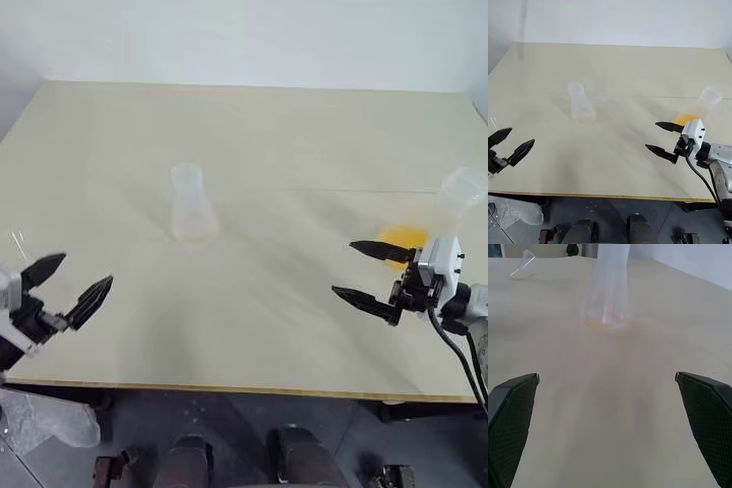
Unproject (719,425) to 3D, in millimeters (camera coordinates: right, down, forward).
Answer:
(38, 21, 71)

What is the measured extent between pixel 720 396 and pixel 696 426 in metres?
0.020

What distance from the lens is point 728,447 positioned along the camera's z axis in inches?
2.64

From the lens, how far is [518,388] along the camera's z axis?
7.5 cm

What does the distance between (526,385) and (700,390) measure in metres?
0.073

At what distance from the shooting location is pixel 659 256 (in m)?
0.872

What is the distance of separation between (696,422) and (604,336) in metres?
0.241

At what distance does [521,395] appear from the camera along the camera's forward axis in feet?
0.254

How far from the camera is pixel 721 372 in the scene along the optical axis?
0.274m

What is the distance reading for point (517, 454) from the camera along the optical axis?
0.072 m

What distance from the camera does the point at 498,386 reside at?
7.3cm

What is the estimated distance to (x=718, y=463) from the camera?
7.1 centimetres

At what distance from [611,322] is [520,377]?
0.899 feet

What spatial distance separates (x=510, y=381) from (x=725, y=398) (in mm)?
82

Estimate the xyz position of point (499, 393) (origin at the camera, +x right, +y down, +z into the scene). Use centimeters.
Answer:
(-3.9, 1.0, 6.8)

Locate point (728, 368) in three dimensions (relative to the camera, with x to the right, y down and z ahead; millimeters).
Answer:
(165, 3, 284)

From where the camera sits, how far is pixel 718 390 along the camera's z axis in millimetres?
73
